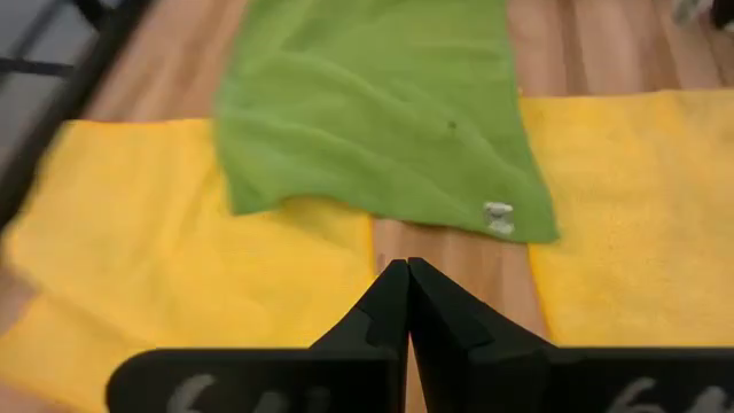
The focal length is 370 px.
With a forward move of 10 cm, do the fingertips end up short of where they'd be level with the yellow towel located at (x=185, y=274)?
Answer: yes
Pretend the robot grabs the green towel located at (x=368, y=115) and brings it to the yellow towel located at (x=185, y=274). Does the gripper carry it left or right in the frame?
Answer: left
Vertically in the image, from the yellow towel located at (x=185, y=274) to the green towel located at (x=368, y=115): up or down?
Answer: up
